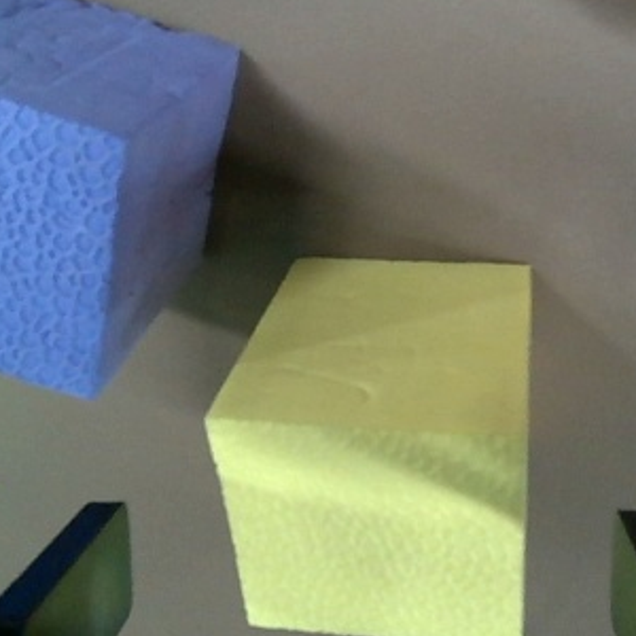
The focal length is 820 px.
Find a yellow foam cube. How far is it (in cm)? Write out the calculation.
Pixel: (382, 452)
Endpoints: (210, 451), (525, 459)
Size in pixels = √((525 - 210)² + (459 - 451)²) = 315 px
Physical size ≈ 6.0 cm
Depth = focal length × physical size / size in pixels = 820 × 6.0 / 315 = 15.6 cm
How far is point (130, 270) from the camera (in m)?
0.156
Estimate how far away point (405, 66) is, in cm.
18.2
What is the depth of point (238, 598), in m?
0.276
